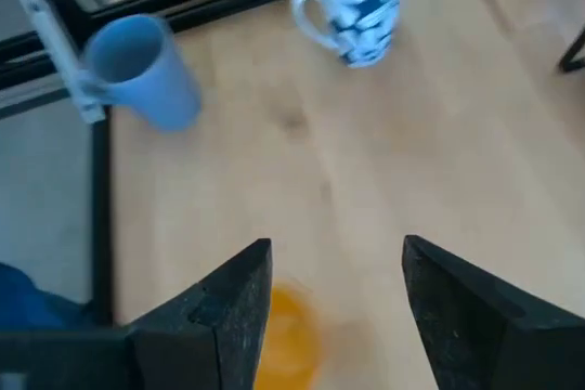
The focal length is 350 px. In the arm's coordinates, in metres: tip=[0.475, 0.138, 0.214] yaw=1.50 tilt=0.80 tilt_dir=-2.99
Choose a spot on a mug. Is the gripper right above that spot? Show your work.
Mug: pixel (129, 64)
Going straight down, the gripper lands at: (372, 318)
Gap right in the picture ≈ -0.234 m
Gap up in the picture ≈ 0.256 m
Picture right, in the arm's axes = (cos(yaw), sin(yaw)) = (cos(1.50), sin(1.50)) = (0.071, 0.997)
Picture up, in the arm's axes = (-sin(yaw), cos(yaw)) = (-0.997, 0.071)
Move = gap right · picture right + gap up · picture up = -0.234 · (0.071, 0.997) + 0.256 · (-0.997, 0.071) = (-0.272, -0.215) m
Target = tip + move = (0.475, 0.138) + (-0.272, -0.215) = (0.203, -0.077) m
Distance to move = √((-0.272)² + (-0.215)²) = 0.347 m
Lined up (within 0.02 m)? 0.347 ≥ 0.02, so no
